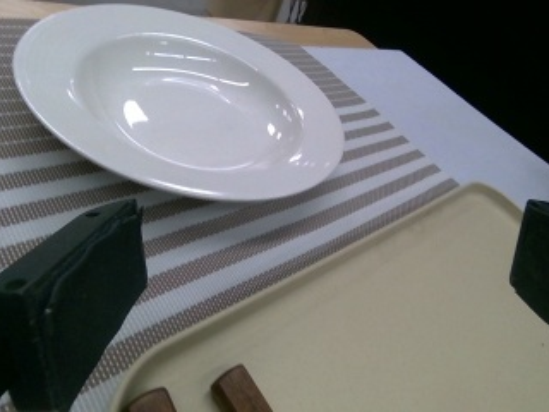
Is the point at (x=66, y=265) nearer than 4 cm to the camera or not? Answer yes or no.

no

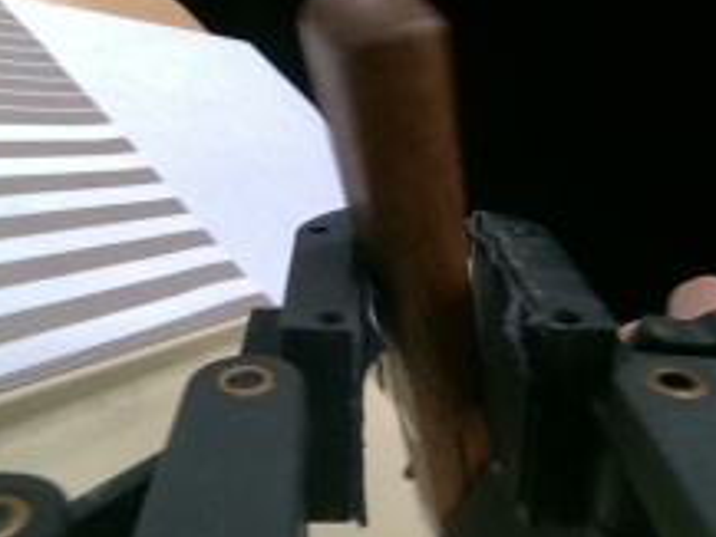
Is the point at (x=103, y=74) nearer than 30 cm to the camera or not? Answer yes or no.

no

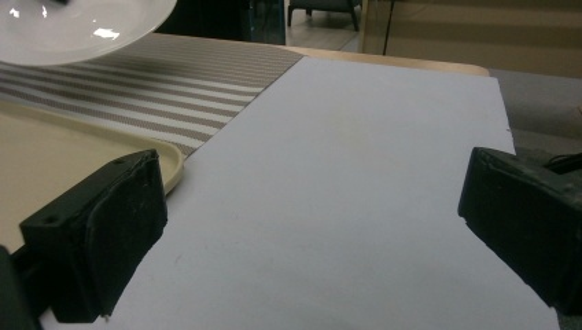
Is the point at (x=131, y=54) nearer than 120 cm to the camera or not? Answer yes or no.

yes

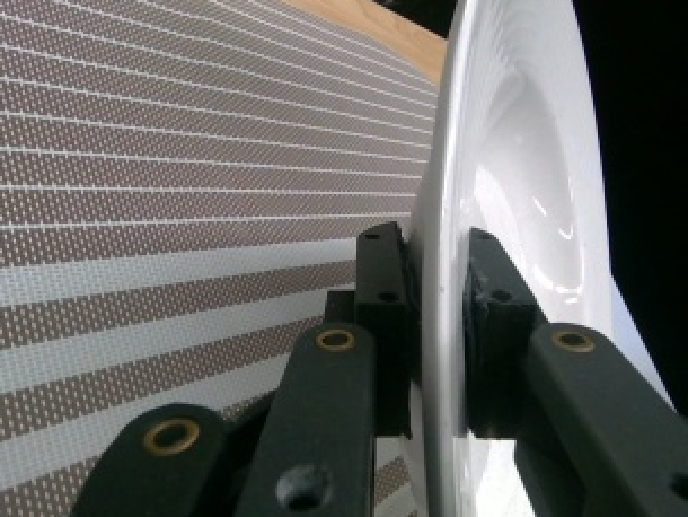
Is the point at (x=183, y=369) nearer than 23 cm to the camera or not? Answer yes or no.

yes

